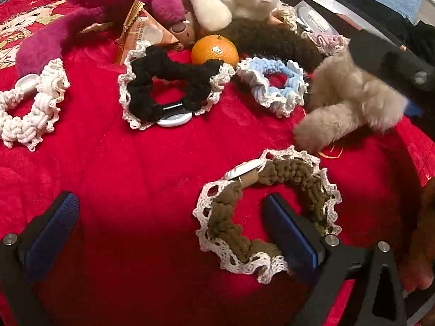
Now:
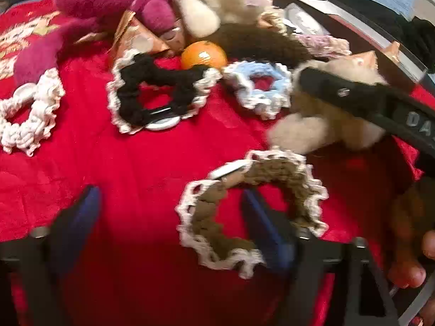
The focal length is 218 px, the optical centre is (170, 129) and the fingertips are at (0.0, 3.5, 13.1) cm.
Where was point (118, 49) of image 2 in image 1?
[126, 40]
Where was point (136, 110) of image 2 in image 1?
[148, 105]
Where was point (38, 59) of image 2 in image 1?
[41, 49]
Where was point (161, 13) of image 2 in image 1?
[171, 4]
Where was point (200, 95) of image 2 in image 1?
[215, 91]
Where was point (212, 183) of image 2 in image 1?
[228, 183]
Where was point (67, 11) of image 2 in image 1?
[74, 0]
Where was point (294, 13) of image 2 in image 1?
[305, 11]
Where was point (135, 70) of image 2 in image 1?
[148, 63]
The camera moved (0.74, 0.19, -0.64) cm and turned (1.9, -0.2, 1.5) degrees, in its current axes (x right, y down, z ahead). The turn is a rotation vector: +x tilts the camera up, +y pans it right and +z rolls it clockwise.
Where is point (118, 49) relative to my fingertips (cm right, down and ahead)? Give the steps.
Match in image 1: (126, 40)
Lens distortion: small
With the camera's turn undone = (126, 40) rotated by (-1.9, 0.2, -1.5) degrees = (125, 50)
Shift in x = 125 - 118 = 7 px, too small to triangulate
Depth ≈ 17.9 cm
Right of the camera ≈ -4.6 cm
Down from the camera ≈ -7.1 cm
From the fingertips = (right, down, depth) - fingertips = (-4.6, -7.1, 17.9) - (0.0, 3.5, 13.1) = (-4.6, -10.6, 4.8) cm
Between the fingers? no
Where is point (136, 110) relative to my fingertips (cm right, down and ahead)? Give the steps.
Match in image 1: (148, 105)
Lens distortion: small
With the camera's turn undone = (148, 105) rotated by (-1.9, 0.2, -1.5) degrees = (148, 113)
Shift in x = 148 - 136 = 12 px
Pixels from centre = 148 - 170 = -22 px
Depth = (focal length * move right - pixels from centre * move ahead) / shift = (218 * 0.74 - (-22) * (-0.64)) / 12 = (161.32 - 14.08) / 12 = 147.24 / 12 = 12.3 cm
Right of the camera = (x - centre x) * depth / focal length = (136 - 170) * 12.3 / 218 = -1.9 cm
Down from the camera = (y - centre y) * depth / focal length = (110 - 129) * 12.3 / 218 = -1.1 cm
From the fingertips = (right, down, depth) - fingertips = (-1.9, -1.1, 12.3) - (0.0, 3.5, 13.1) = (-1.9, -4.6, -0.8) cm
Between the fingers? no
